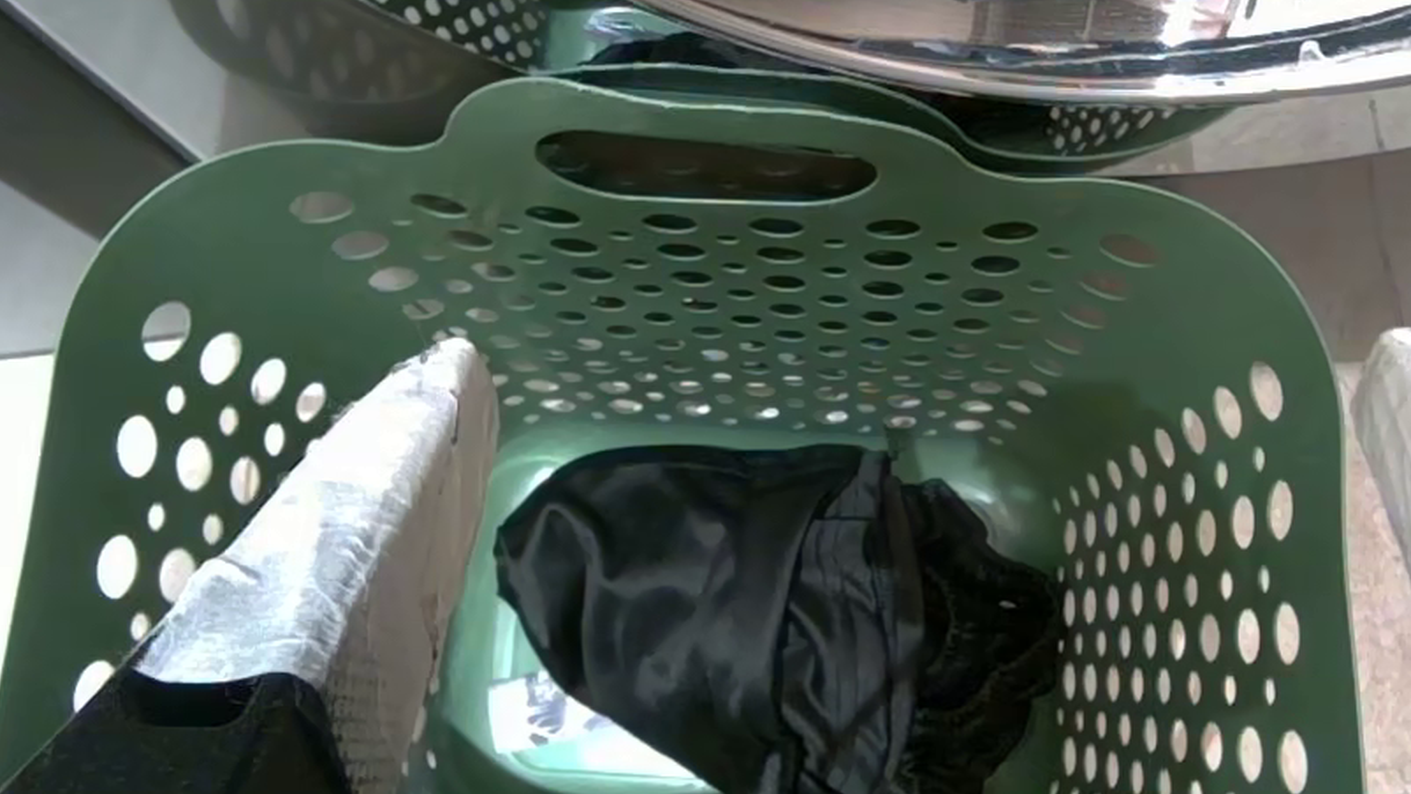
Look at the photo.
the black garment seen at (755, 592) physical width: 6.9 inches
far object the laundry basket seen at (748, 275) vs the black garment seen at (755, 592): The black garment
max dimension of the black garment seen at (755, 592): 10.2 inches
